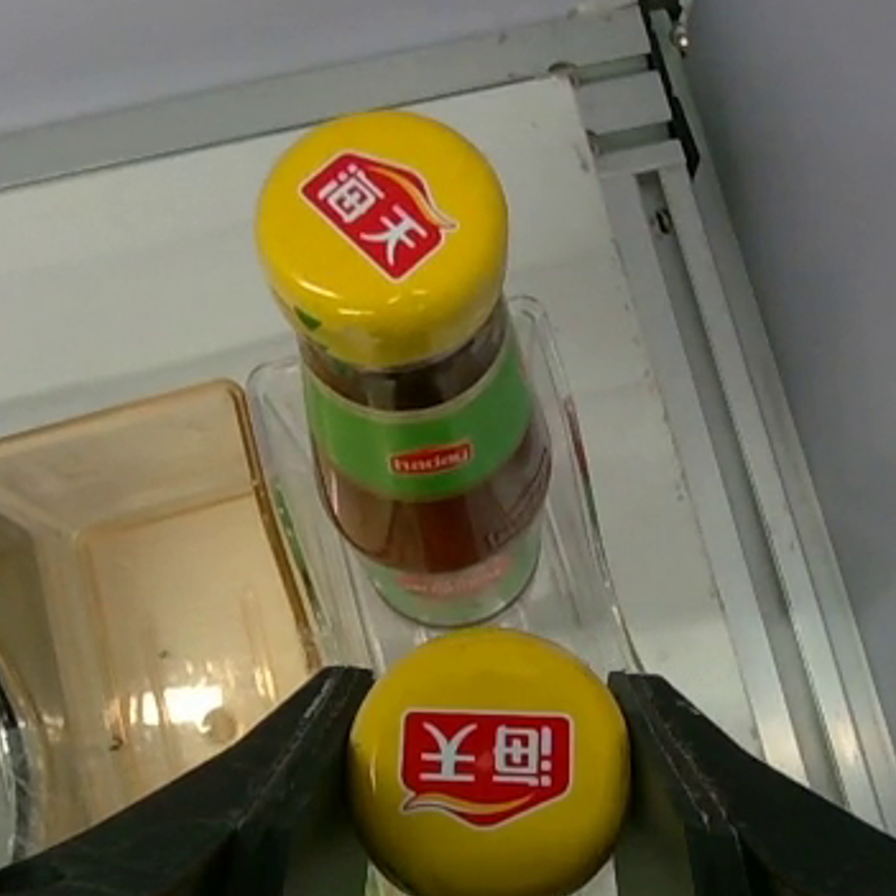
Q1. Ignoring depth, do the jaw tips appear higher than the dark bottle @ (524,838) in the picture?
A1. yes

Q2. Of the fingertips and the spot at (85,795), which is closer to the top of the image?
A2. the fingertips

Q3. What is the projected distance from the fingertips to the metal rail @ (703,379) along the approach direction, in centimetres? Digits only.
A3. 19.2

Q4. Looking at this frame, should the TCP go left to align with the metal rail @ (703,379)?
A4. no

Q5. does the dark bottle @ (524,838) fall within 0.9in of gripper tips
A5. no

